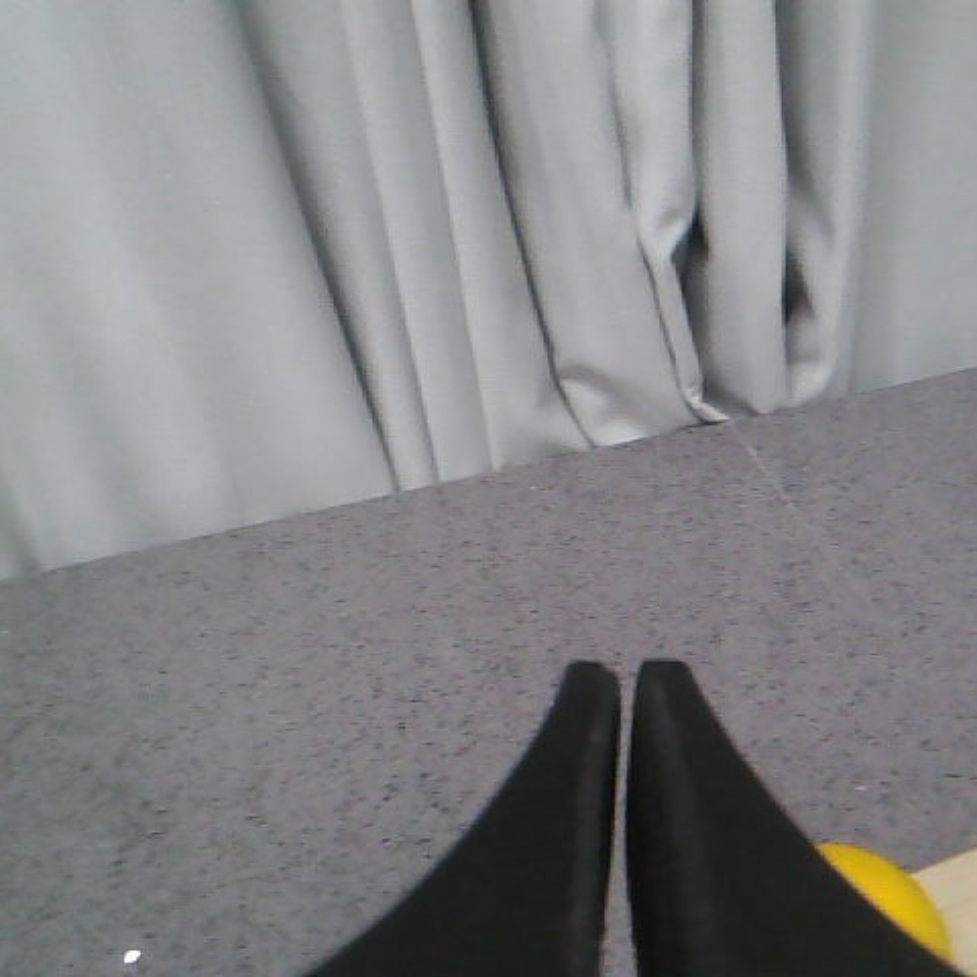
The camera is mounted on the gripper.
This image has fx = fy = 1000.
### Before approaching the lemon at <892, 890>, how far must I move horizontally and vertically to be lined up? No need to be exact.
Right by 74 mm, then down by 139 mm.

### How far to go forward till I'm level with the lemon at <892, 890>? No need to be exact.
119 mm.

